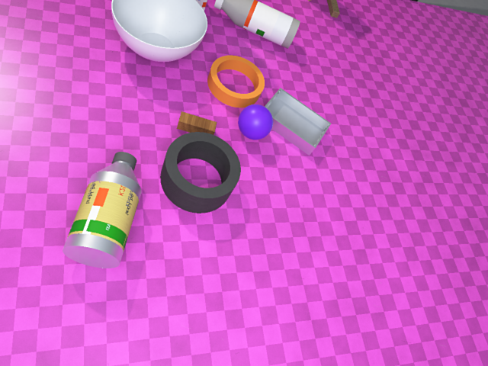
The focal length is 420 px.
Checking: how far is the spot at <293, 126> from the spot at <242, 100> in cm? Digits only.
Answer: 10.2
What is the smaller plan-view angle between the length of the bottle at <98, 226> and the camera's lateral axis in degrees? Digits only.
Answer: 82
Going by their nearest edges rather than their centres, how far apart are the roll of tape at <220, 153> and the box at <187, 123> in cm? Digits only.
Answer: 2.8
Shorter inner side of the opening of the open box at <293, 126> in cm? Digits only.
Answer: 6.5
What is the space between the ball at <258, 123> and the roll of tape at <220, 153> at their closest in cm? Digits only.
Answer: 5.5
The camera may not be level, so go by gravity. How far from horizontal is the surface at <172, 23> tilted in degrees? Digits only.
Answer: 48
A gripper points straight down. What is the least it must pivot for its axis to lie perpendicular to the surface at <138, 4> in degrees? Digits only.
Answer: 59
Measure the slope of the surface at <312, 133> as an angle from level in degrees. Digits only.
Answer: 0
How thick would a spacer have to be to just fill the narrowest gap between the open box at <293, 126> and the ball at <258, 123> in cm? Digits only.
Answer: 0.6
